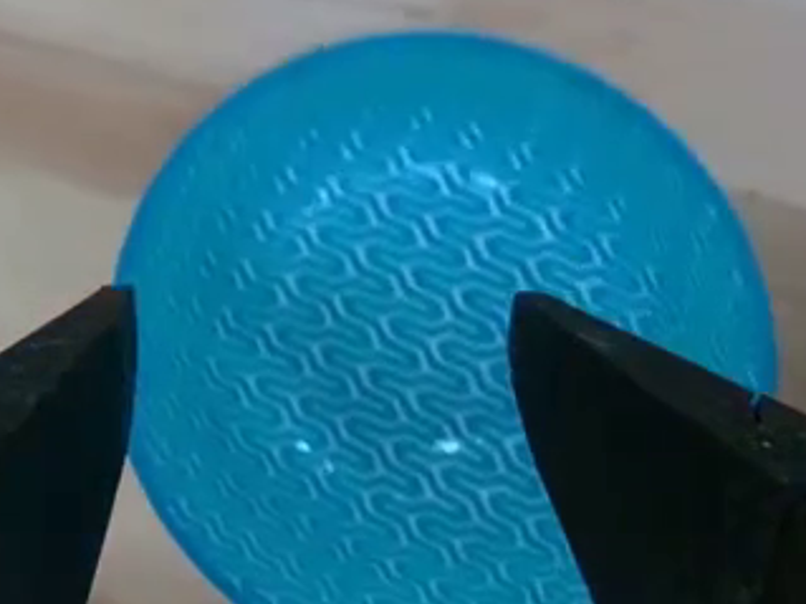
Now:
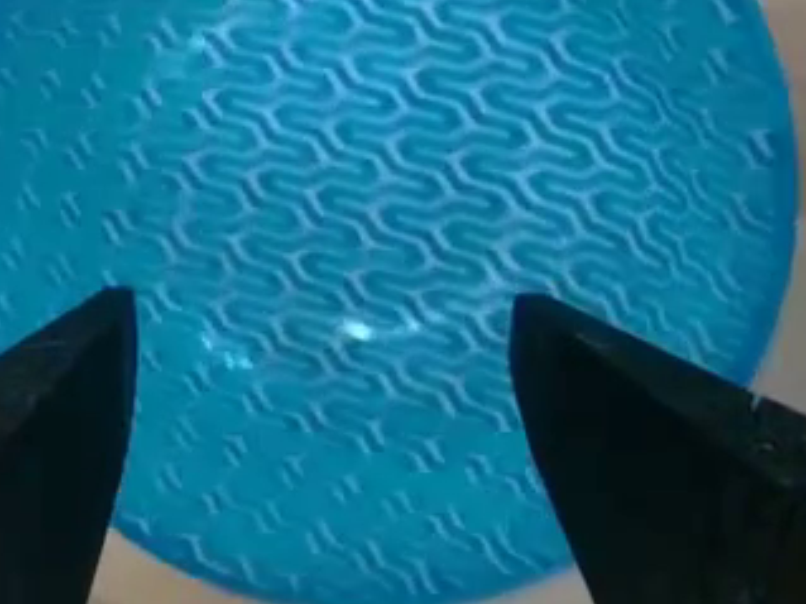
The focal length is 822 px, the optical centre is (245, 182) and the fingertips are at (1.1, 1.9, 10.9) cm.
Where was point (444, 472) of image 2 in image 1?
[467, 570]
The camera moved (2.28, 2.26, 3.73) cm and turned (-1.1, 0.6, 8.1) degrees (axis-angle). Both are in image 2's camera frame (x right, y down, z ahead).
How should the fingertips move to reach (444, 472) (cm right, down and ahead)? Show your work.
In image 1: (467, 570)
Lens distortion: small
Without the rotation = (467, 570) rotated by (1.1, -0.6, -8.1) degrees = (507, 516)
Parallax in x = 507 - 444 = 63 px
Pixels from centre = 507 - 245 = 262 px
Depth = (focal length * move right - pixels from centre * move ahead) / parallax = (822 * 2.28 - 262 * 3.73) / 63 = (1874.16 - 977.26) / 63 = 896.9 / 63 = 14.2 cm
Right of the camera = (x - centre x) * depth / focal length = (444 - 245) * 14.2 / 822 = 3.4 cm
Down from the camera = (y - centre y) * depth / focal length = (472 - 182) * 14.2 / 822 = 5.0 cm
From the fingertips = (right, down, depth) - fingertips = (3.4, 5.0, 14.2) - (1.1, 1.9, 10.9) = (2.3, 3.1, 3.3) cm
If I closed now, would that point be between the fingertips? no
